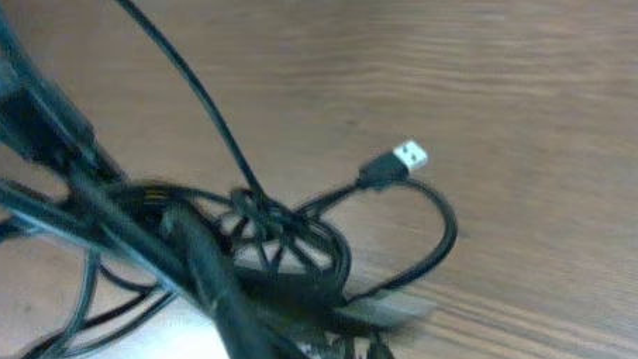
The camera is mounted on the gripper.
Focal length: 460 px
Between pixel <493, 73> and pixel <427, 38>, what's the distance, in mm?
roughly 55 millimetres
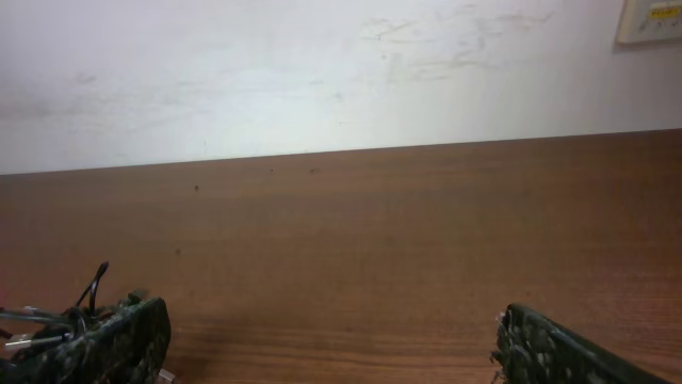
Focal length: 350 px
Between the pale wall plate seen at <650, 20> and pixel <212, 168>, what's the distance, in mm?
roughly 700 millimetres
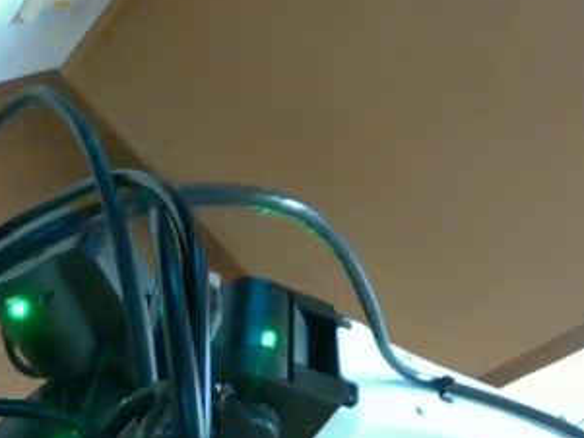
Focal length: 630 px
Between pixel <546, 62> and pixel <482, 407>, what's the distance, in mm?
roughly 659 millimetres
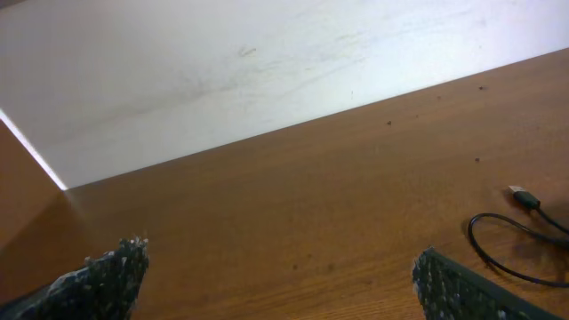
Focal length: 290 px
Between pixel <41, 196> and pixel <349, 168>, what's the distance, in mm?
roughly 664 millimetres
